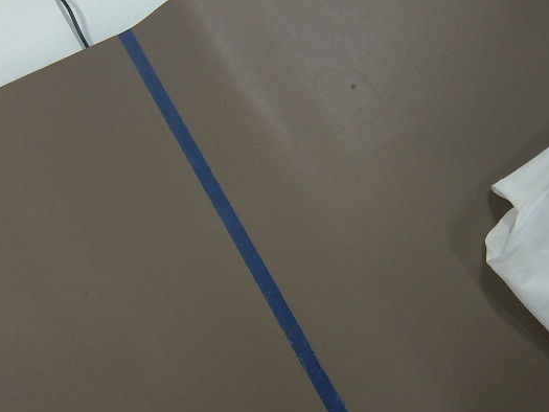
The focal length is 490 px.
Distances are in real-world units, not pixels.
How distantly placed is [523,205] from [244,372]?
0.663ft

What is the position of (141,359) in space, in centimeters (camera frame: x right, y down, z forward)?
(-7.9, 9.1, 28.5)

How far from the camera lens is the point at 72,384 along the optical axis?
0.918 ft

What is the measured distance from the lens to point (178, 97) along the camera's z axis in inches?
13.22

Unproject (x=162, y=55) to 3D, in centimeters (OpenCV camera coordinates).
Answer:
(-7.9, -10.6, 34.4)

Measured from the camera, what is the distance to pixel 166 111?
1.090ft

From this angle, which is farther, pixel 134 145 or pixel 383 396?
pixel 134 145

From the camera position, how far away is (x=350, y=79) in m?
0.346

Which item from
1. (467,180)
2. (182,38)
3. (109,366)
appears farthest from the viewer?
(182,38)

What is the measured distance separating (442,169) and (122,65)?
231 millimetres

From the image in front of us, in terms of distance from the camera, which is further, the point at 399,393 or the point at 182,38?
the point at 182,38

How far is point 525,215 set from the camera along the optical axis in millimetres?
304

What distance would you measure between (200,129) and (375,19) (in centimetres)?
15.3

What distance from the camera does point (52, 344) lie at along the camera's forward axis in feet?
0.937

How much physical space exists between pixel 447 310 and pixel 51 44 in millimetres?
416

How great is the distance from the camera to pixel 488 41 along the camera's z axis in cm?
35.9

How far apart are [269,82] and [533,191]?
0.625ft

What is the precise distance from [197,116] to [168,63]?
46mm

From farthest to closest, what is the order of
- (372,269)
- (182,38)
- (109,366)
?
(182,38)
(372,269)
(109,366)

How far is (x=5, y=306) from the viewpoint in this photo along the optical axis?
0.291m

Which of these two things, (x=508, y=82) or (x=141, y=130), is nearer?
(x=141, y=130)

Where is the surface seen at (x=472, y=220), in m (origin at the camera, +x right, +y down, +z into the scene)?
(0.128, 0.009, 0.319)

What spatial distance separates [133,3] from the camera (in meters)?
0.478
